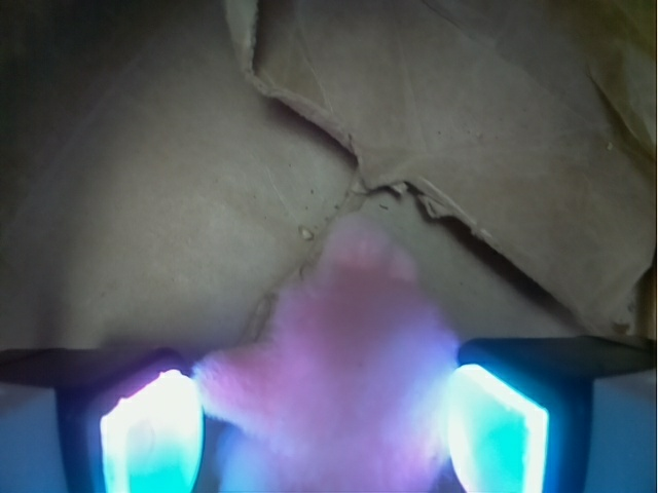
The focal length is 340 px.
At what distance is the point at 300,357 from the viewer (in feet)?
0.22

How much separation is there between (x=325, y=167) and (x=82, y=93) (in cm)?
6.2

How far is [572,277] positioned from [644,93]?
59 millimetres

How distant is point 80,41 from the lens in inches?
2.95

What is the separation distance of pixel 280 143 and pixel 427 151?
3.9cm

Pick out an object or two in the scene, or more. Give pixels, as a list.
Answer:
- pink bunny [339,371]

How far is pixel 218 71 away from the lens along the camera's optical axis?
3.36 inches

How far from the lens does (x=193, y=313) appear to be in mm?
80

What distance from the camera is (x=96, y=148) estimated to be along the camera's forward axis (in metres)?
0.08

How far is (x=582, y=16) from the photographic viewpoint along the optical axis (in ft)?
0.27

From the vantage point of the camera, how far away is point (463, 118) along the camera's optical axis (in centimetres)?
9.3

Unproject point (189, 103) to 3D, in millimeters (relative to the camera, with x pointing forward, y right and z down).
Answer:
(84, -31, -37)

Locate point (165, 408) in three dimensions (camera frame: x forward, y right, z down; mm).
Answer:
(66, -30, 31)

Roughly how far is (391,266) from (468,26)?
0.07 m

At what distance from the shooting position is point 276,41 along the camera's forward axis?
7.6 cm
